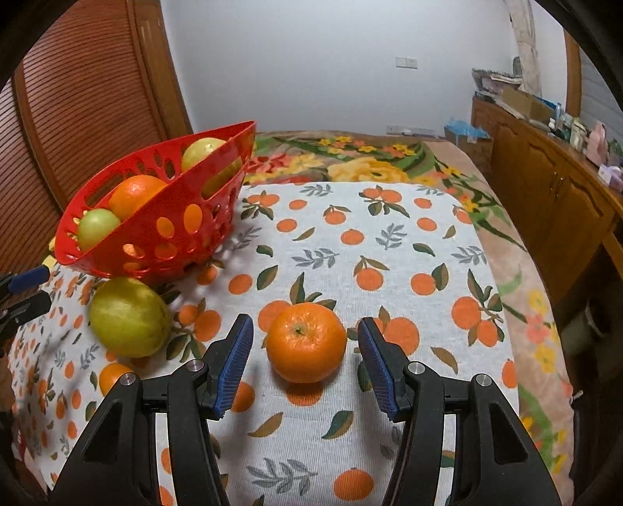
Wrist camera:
<question>Which way, up or down in the image, would the mandarin have to slide to end up at the basket located at (156, 230)?</question>
<answer>up</answer>
<question>camera-relative depth of the basket located at (156, 230) versus the orange-print cloth located at (389, 253): closer or farther?</question>
<answer>closer</answer>
<question>From the camera's viewpoint, does the green-yellow fruit located at (131, 317) sit closer or farther than the orange-print cloth located at (389, 253)?</question>
<answer>closer</answer>
<question>Camera directions only: what left/right, up/down and forward/back move takes the orange-print cloth located at (389, 253) to the mandarin located at (307, 343)? I need it in metres.</question>
<answer>left 0.070, down 0.046 and back 0.079</answer>
<question>In image coordinates, must the green-yellow fruit located at (131, 317) move up or down to reach the basket located at (156, 230)?</question>
<answer>up</answer>
<question>From this view, does the mandarin appear wider than 0.07m? Answer yes or no.</question>
<answer>No</answer>
